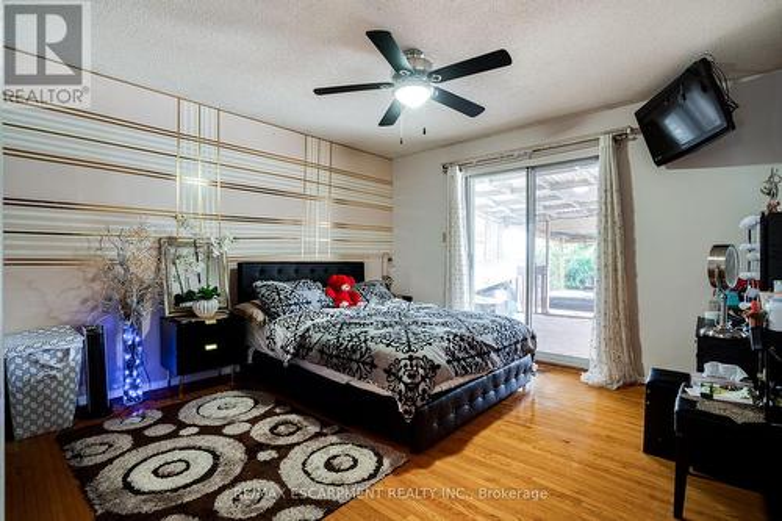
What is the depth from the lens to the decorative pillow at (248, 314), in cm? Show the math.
Edges: (236, 304), (264, 324)
Real size parallel to the image plane ≈ 32.2 cm
Apparent size = √((264 - 236)² + (324 - 304)²) = 34 px
Focal length ≈ 390 px
Depth = focal length · real size / apparent size = 390 · 32.2 / 34 = 369.4 cm
